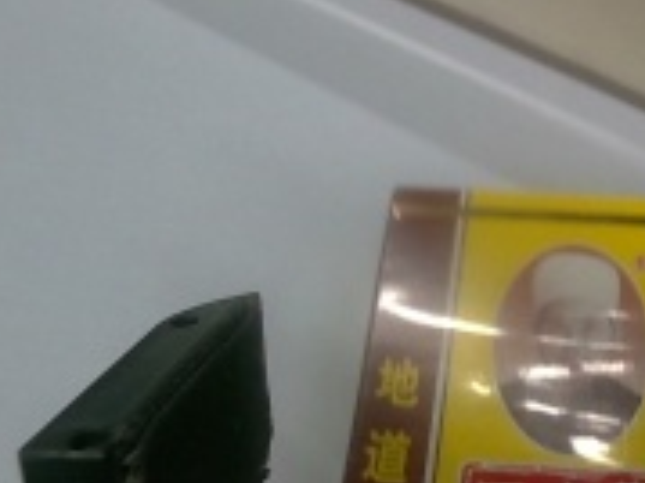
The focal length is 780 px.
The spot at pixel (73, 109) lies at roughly 18.6 cm from the camera.
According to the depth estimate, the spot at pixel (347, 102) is 17.4 cm from the camera.
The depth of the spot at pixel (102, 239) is 16.3 cm.
